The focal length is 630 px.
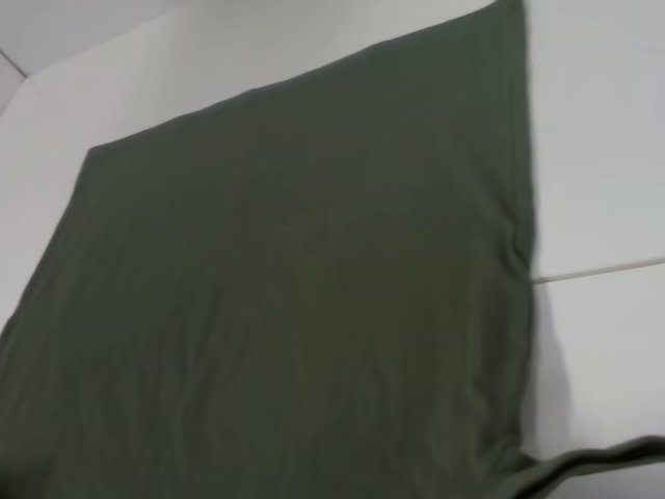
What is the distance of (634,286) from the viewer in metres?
0.350

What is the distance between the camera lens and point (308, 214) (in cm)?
52.2

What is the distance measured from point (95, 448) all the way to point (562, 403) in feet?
1.118

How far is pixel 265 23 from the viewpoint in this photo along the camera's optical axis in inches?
31.03

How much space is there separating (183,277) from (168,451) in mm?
163

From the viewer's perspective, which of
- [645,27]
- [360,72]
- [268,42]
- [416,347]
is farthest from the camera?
[268,42]

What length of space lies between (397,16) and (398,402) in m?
0.430

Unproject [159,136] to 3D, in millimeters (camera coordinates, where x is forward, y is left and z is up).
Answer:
(739, 210, 133)

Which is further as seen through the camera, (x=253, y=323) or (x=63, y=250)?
(x=63, y=250)

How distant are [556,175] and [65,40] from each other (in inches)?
35.18

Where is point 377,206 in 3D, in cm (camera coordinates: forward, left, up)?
(48.7, -3.0, 3.4)

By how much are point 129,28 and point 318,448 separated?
0.841 m

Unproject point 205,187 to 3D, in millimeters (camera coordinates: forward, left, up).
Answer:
(624, 133, 62)

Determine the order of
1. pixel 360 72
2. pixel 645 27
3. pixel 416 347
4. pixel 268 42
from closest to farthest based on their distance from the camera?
pixel 416 347, pixel 645 27, pixel 360 72, pixel 268 42

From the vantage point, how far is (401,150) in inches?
20.25

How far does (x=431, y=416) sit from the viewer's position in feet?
1.169

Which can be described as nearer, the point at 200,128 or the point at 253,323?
the point at 253,323

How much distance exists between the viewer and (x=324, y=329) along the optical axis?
436 millimetres

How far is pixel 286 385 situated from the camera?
0.422 meters

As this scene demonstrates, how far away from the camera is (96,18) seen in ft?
3.249

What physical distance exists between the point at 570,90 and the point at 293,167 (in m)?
0.241

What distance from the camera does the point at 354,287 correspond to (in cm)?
44.6
